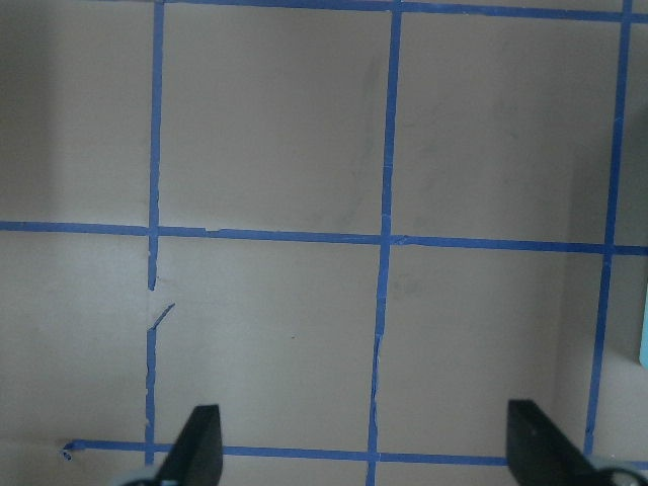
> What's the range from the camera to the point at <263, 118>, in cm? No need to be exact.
Maybe 49 centimeters.
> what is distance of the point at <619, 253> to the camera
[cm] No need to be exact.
About 50 centimeters.
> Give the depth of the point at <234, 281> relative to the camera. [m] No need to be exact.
Roughly 0.50 meters.
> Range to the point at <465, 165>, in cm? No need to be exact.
Approximately 49 centimeters.
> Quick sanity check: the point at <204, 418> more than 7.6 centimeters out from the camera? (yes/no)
yes
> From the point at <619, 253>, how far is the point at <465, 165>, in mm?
I'd say 192 millimeters.
